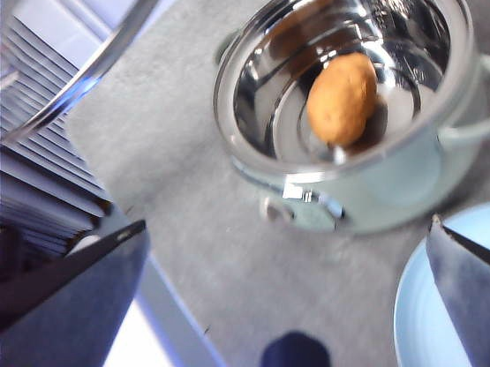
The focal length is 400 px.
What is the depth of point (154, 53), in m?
0.734
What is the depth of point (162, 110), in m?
0.640
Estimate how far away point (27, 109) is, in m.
1.391
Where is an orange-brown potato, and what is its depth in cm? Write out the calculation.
Position in the image: (343, 98)
Edges: (321, 140), (365, 55)
Apparent span = sqrt((365 - 321)**2 + (140 - 55)**2) = 96 px
Actual span ~ 9.3 cm
Distance = focal length * actual span / apparent span = 400 * 9.3 / 96 = 38.8 cm
